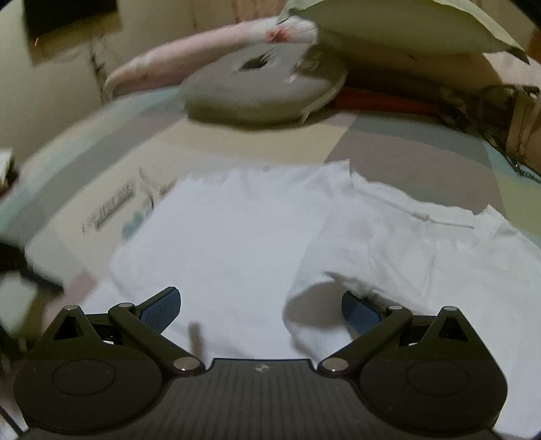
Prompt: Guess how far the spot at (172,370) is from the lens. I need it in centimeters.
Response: 5.4

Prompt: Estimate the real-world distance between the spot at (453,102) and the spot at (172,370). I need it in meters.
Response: 0.507

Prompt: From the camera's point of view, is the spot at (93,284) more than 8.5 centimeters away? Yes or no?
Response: yes

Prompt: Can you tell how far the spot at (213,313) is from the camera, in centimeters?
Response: 17.3

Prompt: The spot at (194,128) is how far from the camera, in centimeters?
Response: 43.0

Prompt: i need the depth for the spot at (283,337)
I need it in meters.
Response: 0.152

